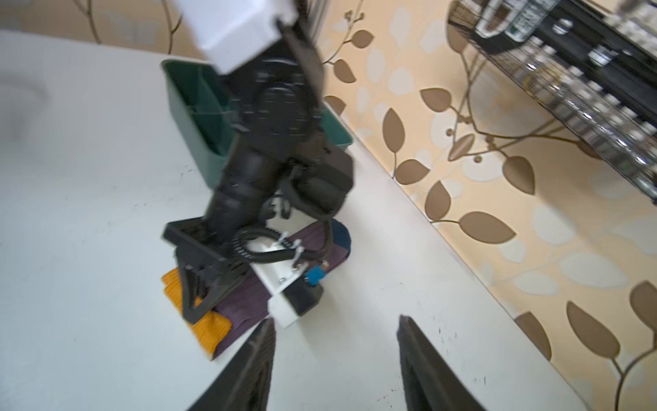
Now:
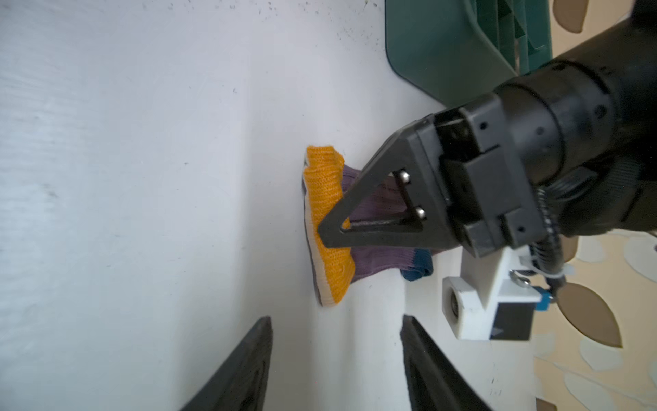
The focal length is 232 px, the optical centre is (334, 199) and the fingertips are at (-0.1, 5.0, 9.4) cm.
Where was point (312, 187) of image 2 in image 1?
[171, 294]
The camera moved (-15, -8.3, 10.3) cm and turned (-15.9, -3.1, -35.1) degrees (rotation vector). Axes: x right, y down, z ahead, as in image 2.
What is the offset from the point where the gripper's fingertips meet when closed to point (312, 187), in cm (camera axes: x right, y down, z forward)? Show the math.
Match in image 1: (171, 294)
Lens distortion: small
Corrected for the turn = (171, 294) rotated by (15.9, 3.1, 35.1) degrees = (186, 127)
Shift in x = 186 - 312 = -126 px
Pixels from centre = 186 - 334 = -148 px
Depth = (focal length * move right - pixels from centre * move ahead) / shift = (232 * (-15) - (-148) * 10.3) / (-126) = (-3480 - (-1524.4)) / (-126) = -1955.6 / (-126) = 15.5 cm
Right of the camera = (x - centre x) * depth / focal length = (312 - 334) * 15.5 / 232 = -1.5 cm
Down from the camera = (y - centre y) * depth / focal length = (187 - 199) * 15.5 / 232 = -0.8 cm
From the fingertips = (right, down, depth) - fingertips = (-1.5, -0.8, 15.5) - (-0.1, 5.0, 9.4) = (-1.4, -5.8, 6.1) cm
Between the fingers? no
